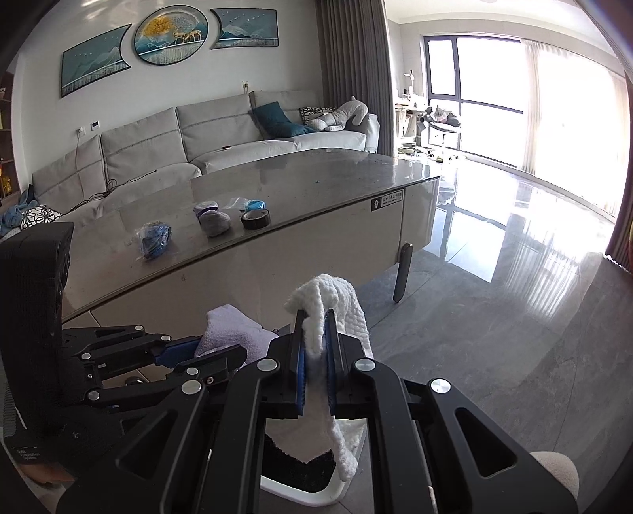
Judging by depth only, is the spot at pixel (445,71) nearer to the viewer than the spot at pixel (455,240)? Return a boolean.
false

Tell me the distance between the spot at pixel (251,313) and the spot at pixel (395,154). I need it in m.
2.36

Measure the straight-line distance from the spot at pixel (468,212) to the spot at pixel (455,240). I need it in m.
0.52

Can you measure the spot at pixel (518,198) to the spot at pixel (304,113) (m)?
2.33

